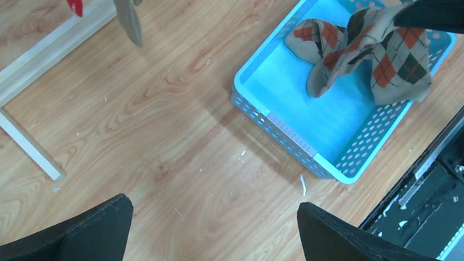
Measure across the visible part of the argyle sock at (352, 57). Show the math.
Actual size ≈ 15.8 cm
Edges: (310, 62), (428, 50)
Apparent size = √((428 − 310)² + (62 − 50)²) = 119 px
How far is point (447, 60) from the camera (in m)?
0.53
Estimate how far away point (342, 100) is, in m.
0.48
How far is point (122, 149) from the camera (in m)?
0.43
